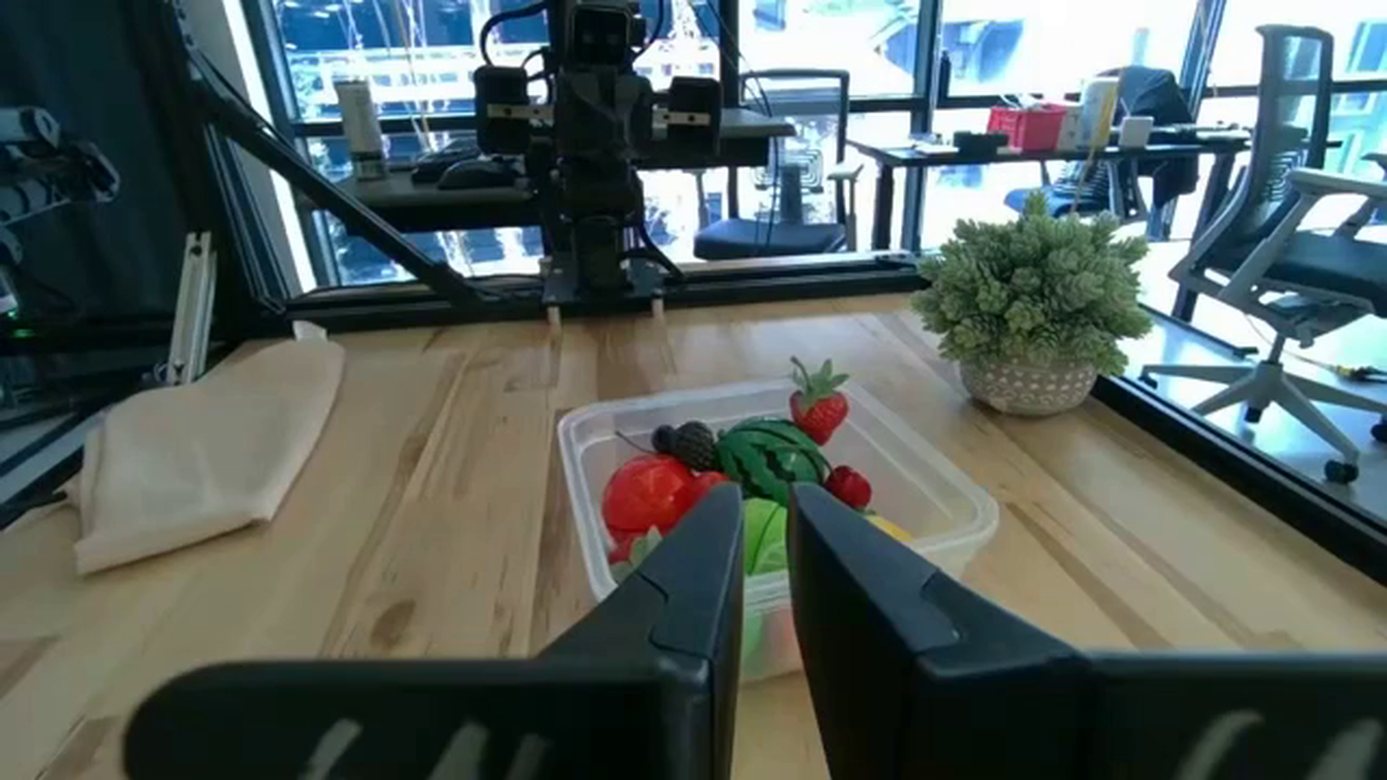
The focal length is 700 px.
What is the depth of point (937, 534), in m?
0.330
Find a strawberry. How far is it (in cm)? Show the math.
Location: (815, 401)
Edge pixels: (792, 400), (846, 402)
Span in pixels = sqrt((846 - 792)**2 + (402 - 400)**2) = 54 px
True span ~ 3.1 cm
Depth = focal length * true span / span in pixels = 700 * 3.1 / 54 = 40.2 cm
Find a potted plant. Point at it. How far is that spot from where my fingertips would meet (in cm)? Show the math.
Where the fingertips would meet: at (764, 511), depth ~ 10.9 cm
Potted plant: at (1028, 302), depth ~ 47.3 cm
Forward = object depth - fingertip depth = 47.3 - 10.9 = 36.4 cm
Right of the fingertips ~ 21.4 cm
Down from the fingertips ~ -8.0 cm
Total distance = sqrt(forward**2 + right**2 + down**2) = sqrt(36.4**2 + 21.4**2 + (-8.0)**2) = 43.0 cm
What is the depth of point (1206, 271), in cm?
228.9
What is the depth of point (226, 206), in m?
0.659
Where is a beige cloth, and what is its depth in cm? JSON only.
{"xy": [200, 447], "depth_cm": 50.9}
